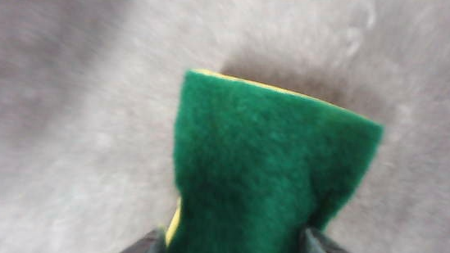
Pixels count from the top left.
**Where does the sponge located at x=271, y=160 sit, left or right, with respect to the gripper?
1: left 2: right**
2: right

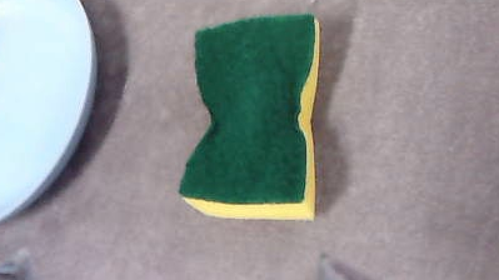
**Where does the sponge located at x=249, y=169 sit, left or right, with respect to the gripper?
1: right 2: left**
1: right

